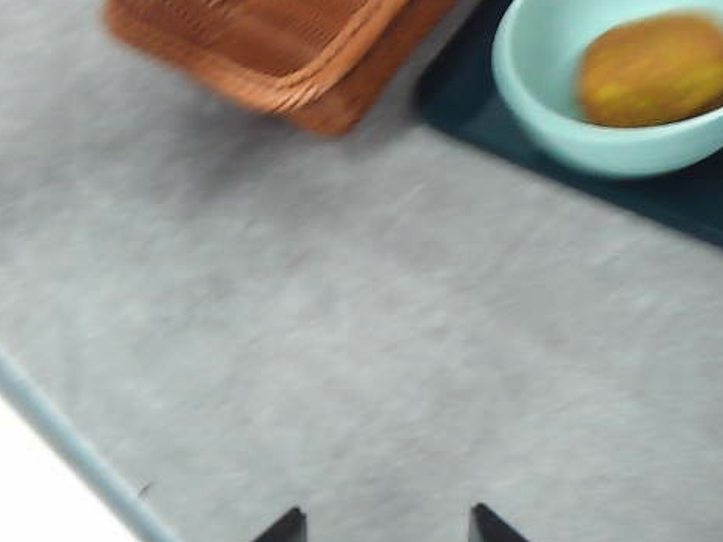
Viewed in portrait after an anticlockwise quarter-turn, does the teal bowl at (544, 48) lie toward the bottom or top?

Top

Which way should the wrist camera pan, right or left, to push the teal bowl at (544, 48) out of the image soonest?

Left

